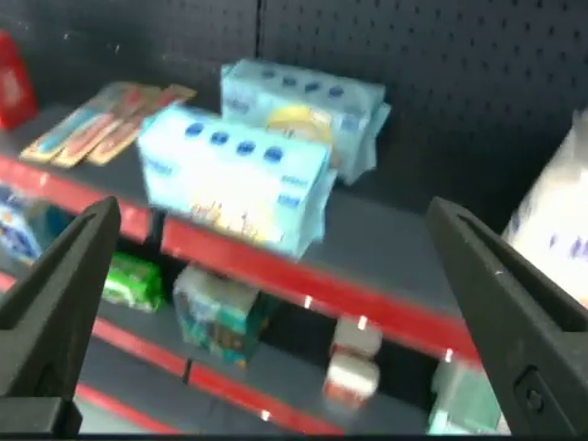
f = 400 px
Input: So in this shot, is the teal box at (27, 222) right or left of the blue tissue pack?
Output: left
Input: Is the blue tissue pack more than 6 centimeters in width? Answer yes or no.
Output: yes
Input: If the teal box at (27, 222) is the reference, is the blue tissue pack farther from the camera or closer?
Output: closer
